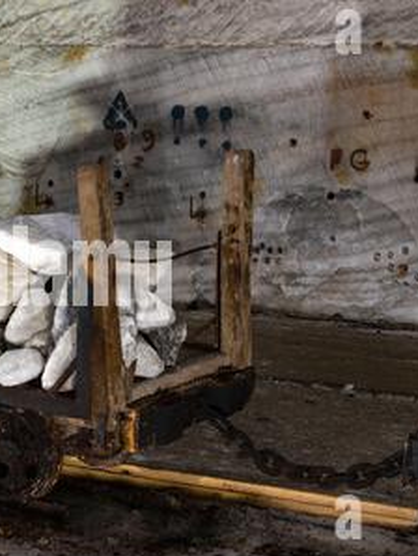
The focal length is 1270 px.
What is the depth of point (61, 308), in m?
5.15
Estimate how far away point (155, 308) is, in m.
5.45
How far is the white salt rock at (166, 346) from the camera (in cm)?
555.5
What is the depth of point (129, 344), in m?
5.17
